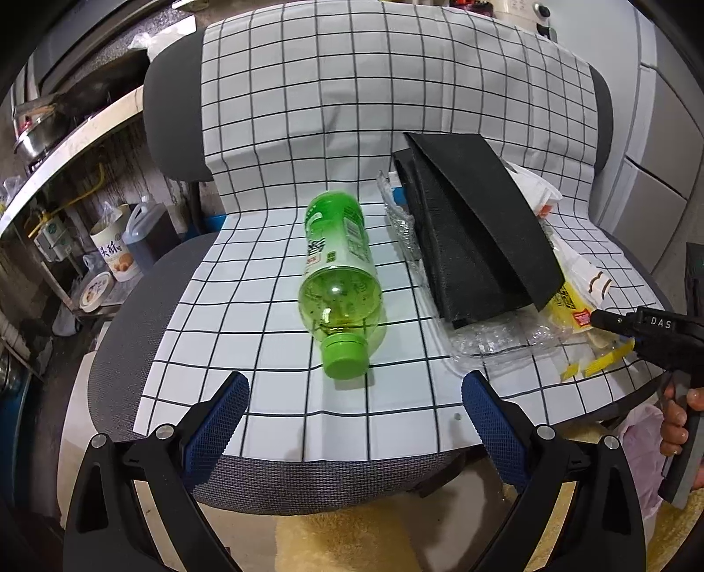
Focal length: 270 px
(1) Work out whether the white grid-pattern cloth at pixel x=352, y=110 or the spot at x=567, y=283 is the more distant one. Answer in JSON.
Solution: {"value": "white grid-pattern cloth at pixel x=352, y=110"}
(2) Camera distance of the grey office chair at pixel x=128, y=352? Measure in cm. Answer in JSON.
Solution: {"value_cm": 21.1}
(3) Quick one: depth of the spot at x=450, y=287? Measure in cm. Answer in JSON.
Solution: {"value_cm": 18.7}
(4) What's the camera depth reading for the checkered chair cover at pixel x=281, y=317? Measure in cm. Answer in JSON.
Solution: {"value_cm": 24.6}
(5) what depth is the spot at x=281, y=301 at
Measure in cm. Answer in JSON.
Solution: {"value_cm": 26.1}
(6) Under 20 centimeters from the camera, the spot at x=187, y=118? Answer in JSON.
Solution: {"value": false}
(7) Camera distance of the spot at x=393, y=452? Measure in cm. Answer in JSON.
Solution: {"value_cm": 15.5}
